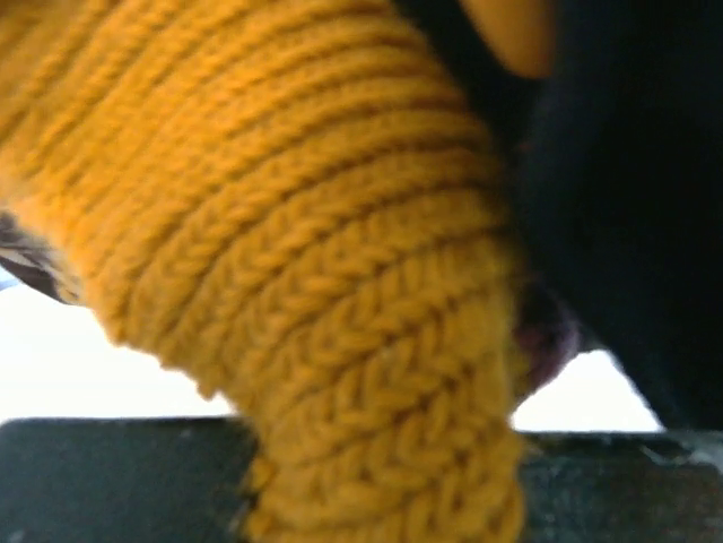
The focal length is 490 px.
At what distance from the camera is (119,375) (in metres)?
0.383

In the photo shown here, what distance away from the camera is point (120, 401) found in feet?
1.211

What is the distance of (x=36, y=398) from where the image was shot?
14.55 inches

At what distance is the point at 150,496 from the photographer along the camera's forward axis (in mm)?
35

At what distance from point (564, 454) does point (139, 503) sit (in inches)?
1.26

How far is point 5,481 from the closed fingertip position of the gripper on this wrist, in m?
0.120

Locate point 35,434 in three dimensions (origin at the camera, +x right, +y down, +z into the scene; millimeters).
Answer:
(-23, 11, 34)

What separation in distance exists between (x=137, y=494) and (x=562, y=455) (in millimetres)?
32

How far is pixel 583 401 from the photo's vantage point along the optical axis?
0.378m

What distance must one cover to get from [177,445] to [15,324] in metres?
0.462

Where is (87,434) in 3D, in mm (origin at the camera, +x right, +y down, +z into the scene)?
(-19, 11, 34)

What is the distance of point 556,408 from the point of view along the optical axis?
37.3cm

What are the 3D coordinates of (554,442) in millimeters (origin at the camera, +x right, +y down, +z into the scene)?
(16, 15, 41)

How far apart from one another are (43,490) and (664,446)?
4.2cm

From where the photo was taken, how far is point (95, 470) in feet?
0.106

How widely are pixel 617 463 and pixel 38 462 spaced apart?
0.128ft

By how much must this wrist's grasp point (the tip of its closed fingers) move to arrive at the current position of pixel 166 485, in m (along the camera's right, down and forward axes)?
(-0.019, -0.003, -0.111)

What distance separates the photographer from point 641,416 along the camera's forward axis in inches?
14.49

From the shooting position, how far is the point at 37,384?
0.377 m

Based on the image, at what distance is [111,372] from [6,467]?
39.8 cm
